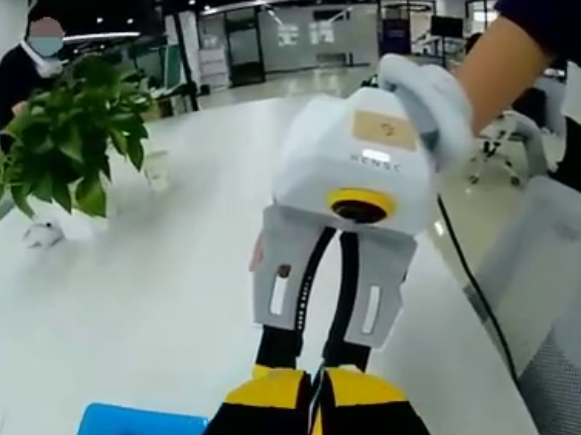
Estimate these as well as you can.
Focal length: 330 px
For my depth test, please say which of the potted plant at pixel x=62, y=147 and point x=39, y=221 is the farther object.
a. the potted plant at pixel x=62, y=147 b. point x=39, y=221
Answer:
b
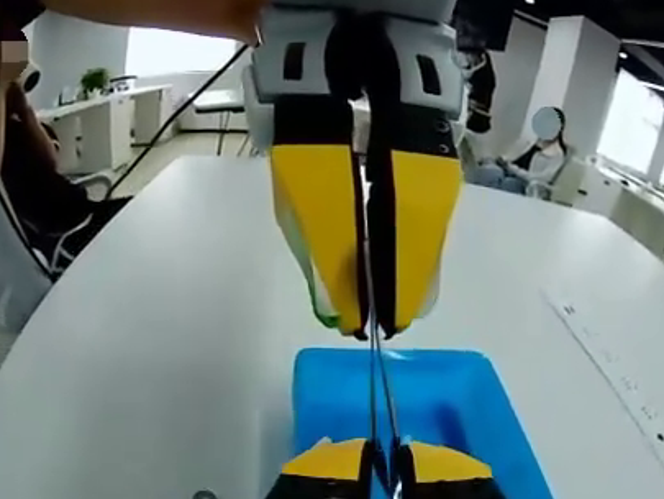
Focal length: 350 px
For my depth test, please say which of point x=182, y=455 and point x=135, y=89 is the farther object.
a. point x=182, y=455 b. point x=135, y=89
Answer:
b
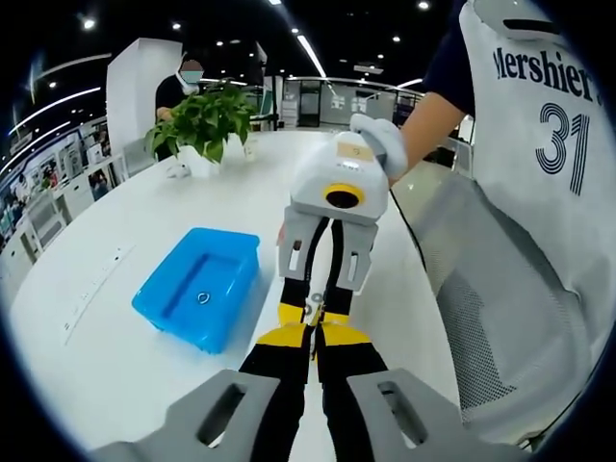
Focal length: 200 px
For my depth test, please say which of point x=294, y=128 and the potted plant at pixel x=207, y=119 is the farther object.
a. point x=294, y=128 b. the potted plant at pixel x=207, y=119
Answer:
a
